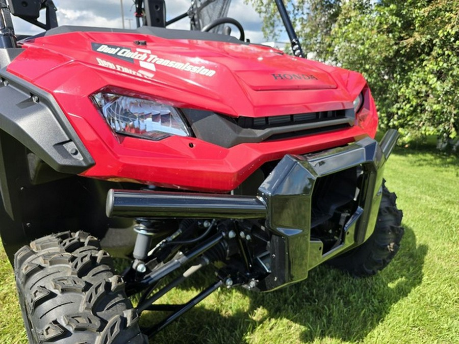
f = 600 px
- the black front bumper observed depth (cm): 159
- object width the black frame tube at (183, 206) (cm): 6
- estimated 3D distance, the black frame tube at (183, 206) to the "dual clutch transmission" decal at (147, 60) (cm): 45
